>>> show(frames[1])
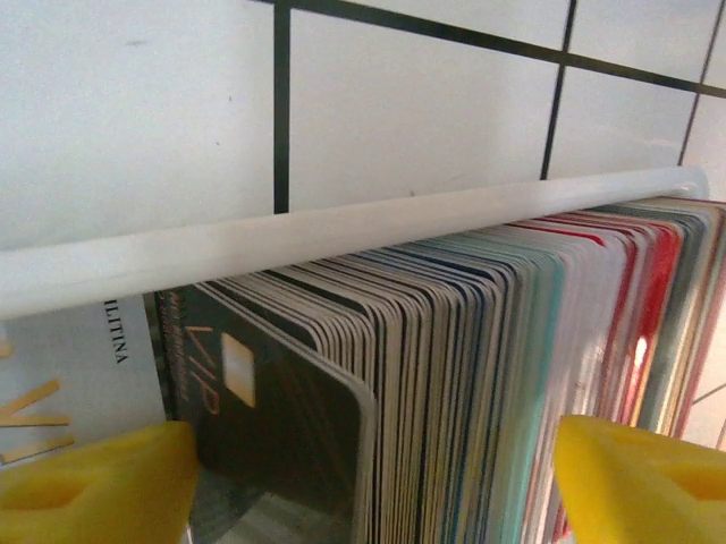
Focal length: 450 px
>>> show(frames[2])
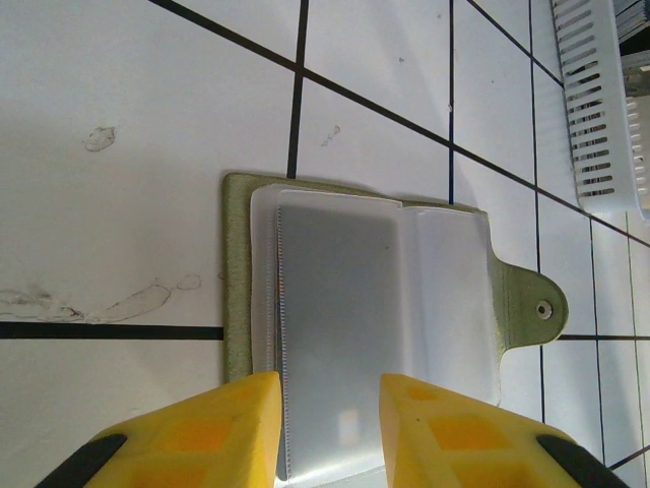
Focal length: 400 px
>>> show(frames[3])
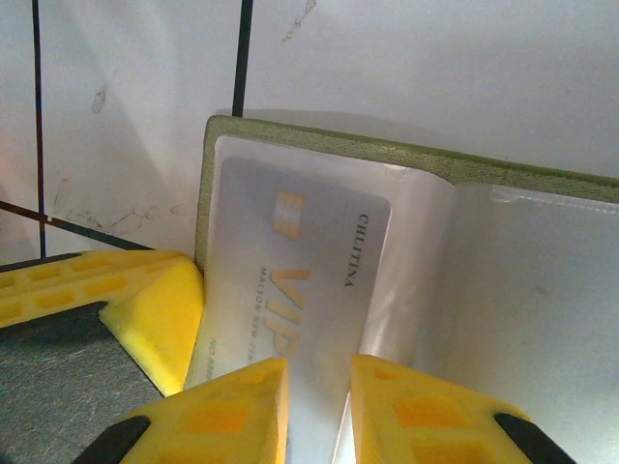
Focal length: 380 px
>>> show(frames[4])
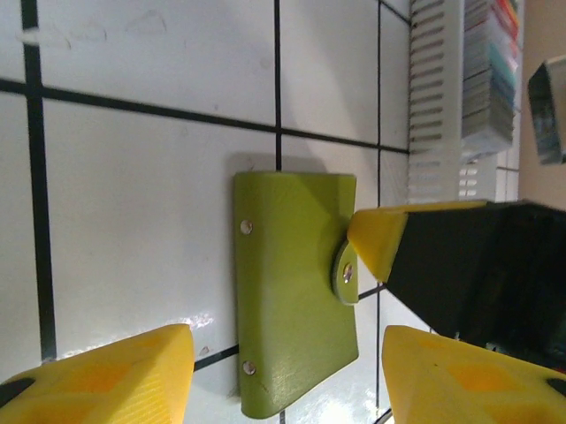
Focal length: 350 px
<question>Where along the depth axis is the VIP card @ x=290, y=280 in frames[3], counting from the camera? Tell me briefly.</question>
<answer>Estimated at 9.7 cm.</answer>
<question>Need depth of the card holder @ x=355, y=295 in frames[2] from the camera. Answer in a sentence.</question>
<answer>Its depth is about 14.5 cm.</answer>
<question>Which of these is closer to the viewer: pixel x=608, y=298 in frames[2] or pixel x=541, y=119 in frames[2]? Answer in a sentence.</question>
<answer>Pixel x=541, y=119 in frames[2] is closer to the camera.</answer>
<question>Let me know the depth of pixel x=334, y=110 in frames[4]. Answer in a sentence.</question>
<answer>It's roughly 20.5 cm from the lens.</answer>
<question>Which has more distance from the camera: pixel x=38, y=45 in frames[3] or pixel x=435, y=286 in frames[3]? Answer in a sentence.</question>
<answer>The farther one is pixel x=38, y=45 in frames[3].</answer>
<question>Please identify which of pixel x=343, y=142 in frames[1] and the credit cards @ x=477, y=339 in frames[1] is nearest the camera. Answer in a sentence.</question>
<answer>Pretty sure it's the credit cards @ x=477, y=339 in frames[1].</answer>
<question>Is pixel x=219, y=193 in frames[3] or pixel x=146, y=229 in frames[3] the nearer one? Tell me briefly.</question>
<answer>Pixel x=219, y=193 in frames[3], it seems.</answer>
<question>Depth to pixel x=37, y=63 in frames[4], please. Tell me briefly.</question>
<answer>Depth: 10.0 cm.</answer>
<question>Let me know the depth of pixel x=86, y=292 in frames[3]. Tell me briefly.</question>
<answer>Depth: 10.0 cm.</answer>
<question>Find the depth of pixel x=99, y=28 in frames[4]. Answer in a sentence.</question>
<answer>It's 11.1 cm away.</answer>
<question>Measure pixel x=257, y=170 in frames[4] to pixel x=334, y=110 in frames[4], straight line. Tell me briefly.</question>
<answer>About 7.2 cm.</answer>
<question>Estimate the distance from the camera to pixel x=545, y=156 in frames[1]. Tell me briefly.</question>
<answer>Approximately 15.8 cm.</answer>
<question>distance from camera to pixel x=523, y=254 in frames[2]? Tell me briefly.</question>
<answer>Looks like 25.4 cm.</answer>
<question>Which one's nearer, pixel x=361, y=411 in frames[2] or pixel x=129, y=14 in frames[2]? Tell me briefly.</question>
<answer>Pixel x=129, y=14 in frames[2].</answer>
